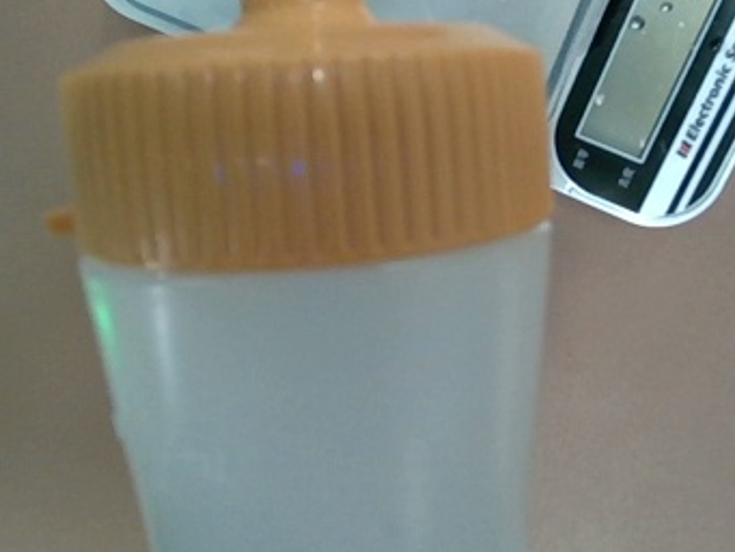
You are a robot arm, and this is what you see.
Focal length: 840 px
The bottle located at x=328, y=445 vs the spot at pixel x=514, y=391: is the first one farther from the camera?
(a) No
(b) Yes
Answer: a
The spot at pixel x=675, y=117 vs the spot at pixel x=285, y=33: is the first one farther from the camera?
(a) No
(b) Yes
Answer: b
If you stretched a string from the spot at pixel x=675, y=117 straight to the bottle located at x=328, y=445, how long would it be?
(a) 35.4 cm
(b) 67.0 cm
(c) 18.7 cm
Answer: c
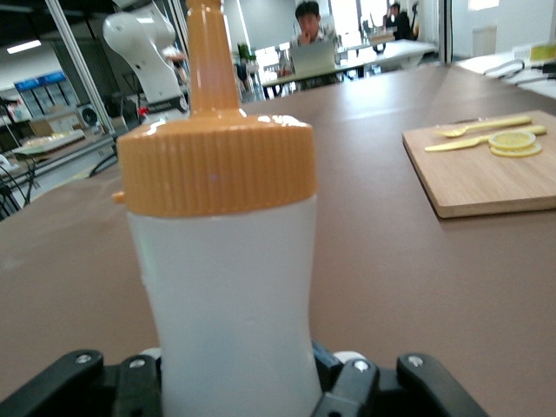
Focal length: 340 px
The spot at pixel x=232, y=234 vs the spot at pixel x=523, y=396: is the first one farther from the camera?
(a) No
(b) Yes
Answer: a
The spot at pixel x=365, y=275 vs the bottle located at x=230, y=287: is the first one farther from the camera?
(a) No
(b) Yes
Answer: b
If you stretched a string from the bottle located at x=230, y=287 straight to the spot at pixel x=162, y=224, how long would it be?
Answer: 1.9 cm
